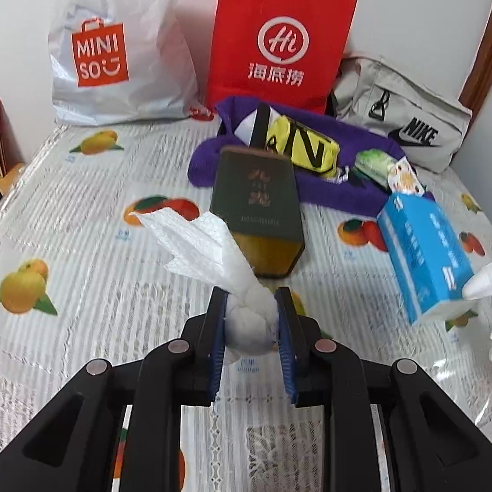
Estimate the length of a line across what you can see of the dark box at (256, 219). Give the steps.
Actual size ≈ 13.6 cm
Endpoints: (246, 147), (265, 278)
Size in the image = √((265 - 246)² + (278 - 147)²) = 132 px
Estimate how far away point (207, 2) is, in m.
0.38
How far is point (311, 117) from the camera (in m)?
0.45
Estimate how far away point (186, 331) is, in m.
0.09
